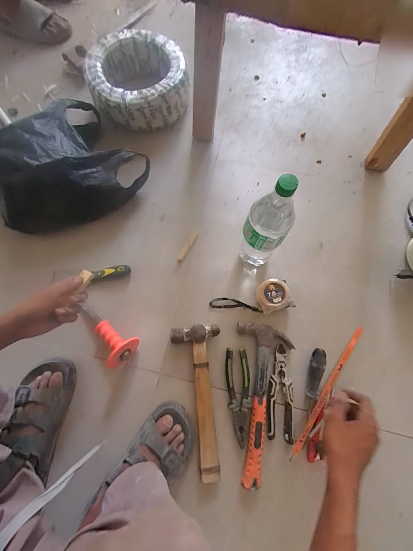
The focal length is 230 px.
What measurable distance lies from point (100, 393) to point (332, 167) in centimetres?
83.6

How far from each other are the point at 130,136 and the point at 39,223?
0.38 meters

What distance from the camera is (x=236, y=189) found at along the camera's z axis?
0.64m

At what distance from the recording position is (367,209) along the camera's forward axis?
61.5cm

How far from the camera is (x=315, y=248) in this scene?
592 millimetres

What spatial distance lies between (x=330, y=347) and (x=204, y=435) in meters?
0.34

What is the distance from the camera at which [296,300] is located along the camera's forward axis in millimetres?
545

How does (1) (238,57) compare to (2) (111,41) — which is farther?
(1) (238,57)

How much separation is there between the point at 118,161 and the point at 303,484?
0.80 meters

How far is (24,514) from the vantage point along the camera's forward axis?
0.26 m

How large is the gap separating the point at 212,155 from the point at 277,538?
894 millimetres

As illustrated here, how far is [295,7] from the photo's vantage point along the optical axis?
0.38m

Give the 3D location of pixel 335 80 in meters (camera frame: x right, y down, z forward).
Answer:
(0.416, -0.631, 0.736)

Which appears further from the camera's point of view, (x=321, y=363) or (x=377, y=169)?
(x=377, y=169)

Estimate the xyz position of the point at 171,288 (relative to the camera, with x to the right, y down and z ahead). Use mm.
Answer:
(-87, 32, 557)

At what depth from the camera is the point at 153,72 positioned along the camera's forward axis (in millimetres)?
758

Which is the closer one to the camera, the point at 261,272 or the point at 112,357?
the point at 112,357

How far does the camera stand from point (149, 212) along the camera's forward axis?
0.62 metres

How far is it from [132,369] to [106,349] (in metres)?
0.08

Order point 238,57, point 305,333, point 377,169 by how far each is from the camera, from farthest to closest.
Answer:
point 238,57 > point 377,169 > point 305,333

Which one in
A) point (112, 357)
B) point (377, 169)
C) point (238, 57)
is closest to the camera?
point (112, 357)

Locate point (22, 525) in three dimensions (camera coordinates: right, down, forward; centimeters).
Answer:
(-20.0, 27.3, 24.8)

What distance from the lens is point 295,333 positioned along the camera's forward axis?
0.53 m
